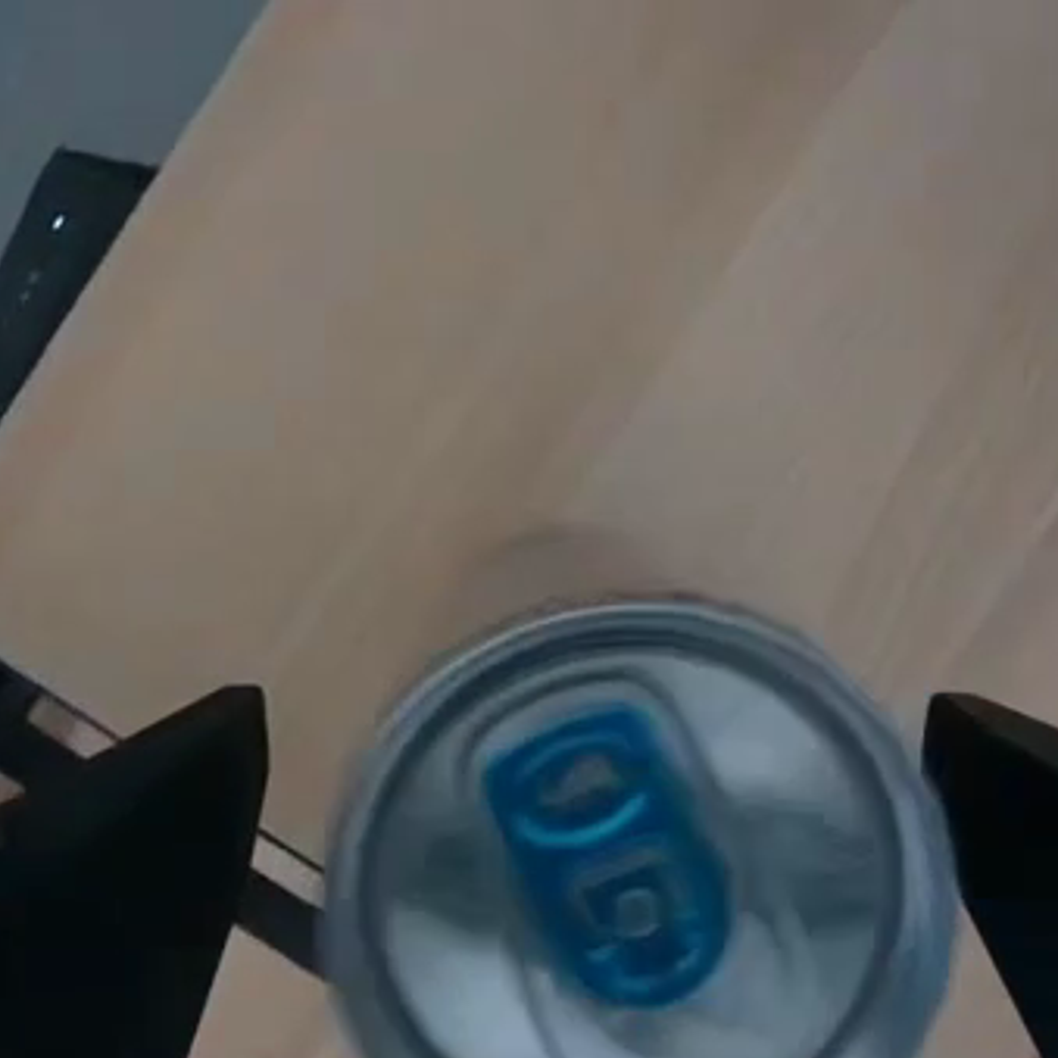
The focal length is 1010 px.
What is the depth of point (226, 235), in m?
0.21
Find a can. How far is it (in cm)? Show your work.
Pixel: (638, 887)
Opposite edges: (332, 859), (950, 859)
Size in pixels = 950 − 332 = 618 px
True size ≈ 5.2 cm
Depth = focal length × true size ÷ size in pixels = 1010 × 5.2 ÷ 618 = 8.5 cm
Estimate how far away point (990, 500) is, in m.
0.21
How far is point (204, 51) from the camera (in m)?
1.12
